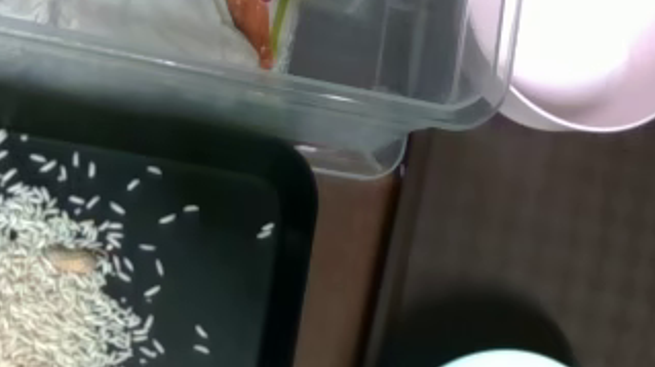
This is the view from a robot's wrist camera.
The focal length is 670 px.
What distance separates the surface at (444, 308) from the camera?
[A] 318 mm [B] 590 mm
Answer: [A]
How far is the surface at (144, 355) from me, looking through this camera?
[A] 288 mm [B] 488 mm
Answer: [A]
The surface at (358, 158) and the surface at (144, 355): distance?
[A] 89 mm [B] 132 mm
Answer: [B]
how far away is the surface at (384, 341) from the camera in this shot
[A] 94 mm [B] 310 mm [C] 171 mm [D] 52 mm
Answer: [B]
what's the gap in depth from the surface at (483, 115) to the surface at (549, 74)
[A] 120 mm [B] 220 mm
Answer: [A]
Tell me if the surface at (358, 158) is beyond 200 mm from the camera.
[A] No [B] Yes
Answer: [B]
